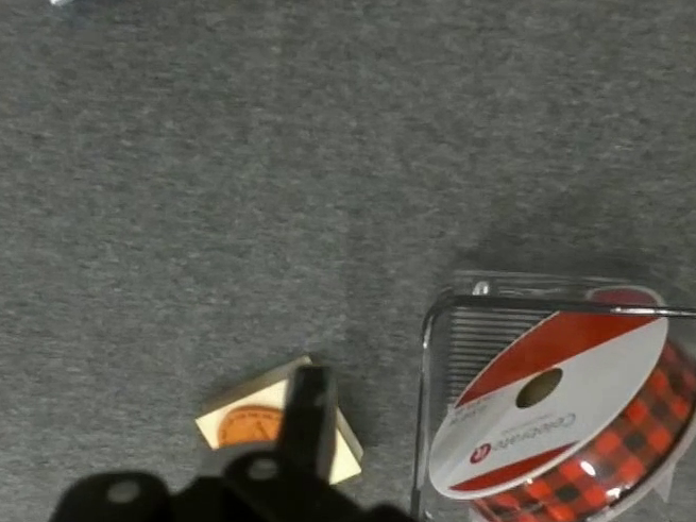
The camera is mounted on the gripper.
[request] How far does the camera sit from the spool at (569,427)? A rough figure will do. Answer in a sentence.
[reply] The picture puts the spool at (569,427) at a depth of 232 millimetres.
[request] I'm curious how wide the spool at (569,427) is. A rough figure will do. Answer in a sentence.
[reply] To fit around the spool at (569,427), the fingers should spread 84 millimetres.
